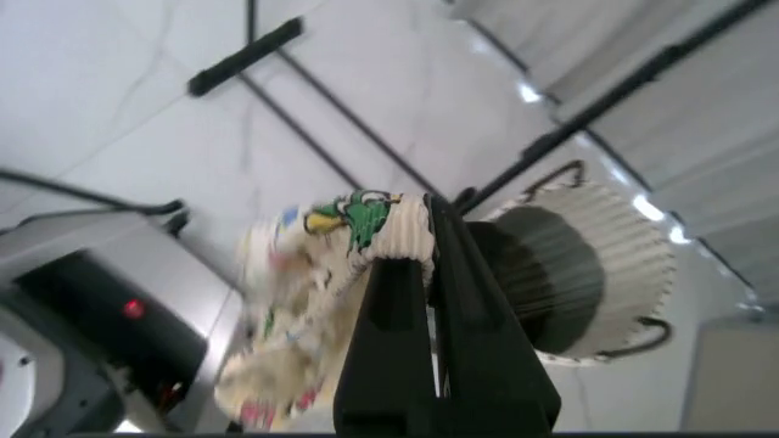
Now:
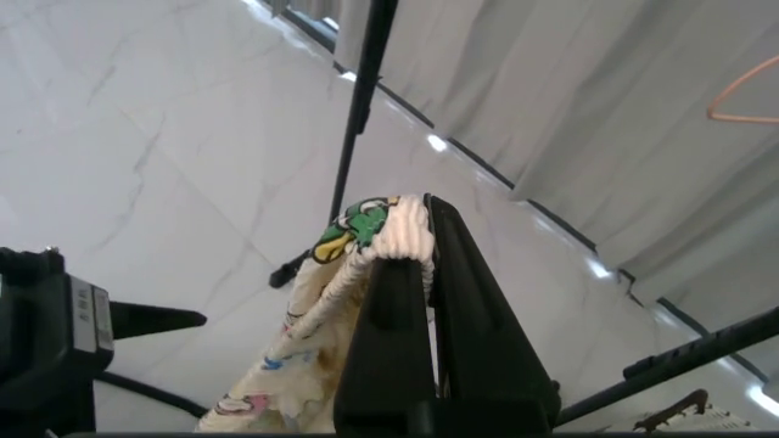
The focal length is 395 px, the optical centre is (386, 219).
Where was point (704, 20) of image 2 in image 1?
out of view
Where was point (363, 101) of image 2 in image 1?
out of view
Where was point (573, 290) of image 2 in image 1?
[501, 111]
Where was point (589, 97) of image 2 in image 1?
out of view
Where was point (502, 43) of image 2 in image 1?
out of view
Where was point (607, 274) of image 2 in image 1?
[536, 98]
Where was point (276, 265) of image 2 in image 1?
[193, 72]
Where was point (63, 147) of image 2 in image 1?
out of view
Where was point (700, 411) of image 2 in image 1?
[577, 185]
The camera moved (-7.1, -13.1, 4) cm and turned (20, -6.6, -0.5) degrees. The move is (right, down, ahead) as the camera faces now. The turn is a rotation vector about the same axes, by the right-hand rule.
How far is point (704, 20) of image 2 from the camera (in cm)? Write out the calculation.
In image 1: out of view, so can't triangulate
Depth ≈ 95.7 cm
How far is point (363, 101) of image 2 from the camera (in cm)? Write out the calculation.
In image 1: out of view, so can't triangulate
Depth ≈ 77.9 cm
